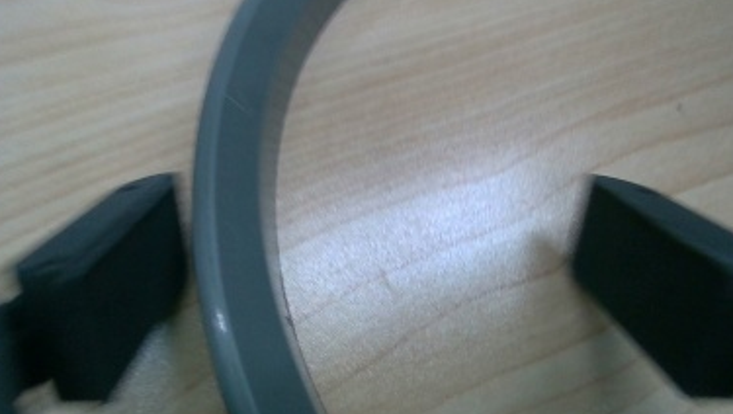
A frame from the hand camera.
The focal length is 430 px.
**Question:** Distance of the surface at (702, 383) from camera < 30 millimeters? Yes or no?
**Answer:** no

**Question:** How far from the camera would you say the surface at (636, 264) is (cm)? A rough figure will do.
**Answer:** 7 centimeters

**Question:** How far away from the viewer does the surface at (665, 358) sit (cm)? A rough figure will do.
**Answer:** 7 centimeters

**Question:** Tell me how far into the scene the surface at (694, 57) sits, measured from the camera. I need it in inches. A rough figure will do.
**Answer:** 5 inches

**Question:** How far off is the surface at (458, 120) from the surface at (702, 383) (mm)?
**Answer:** 76 millimeters

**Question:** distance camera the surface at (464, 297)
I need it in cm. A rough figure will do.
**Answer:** 10 centimeters

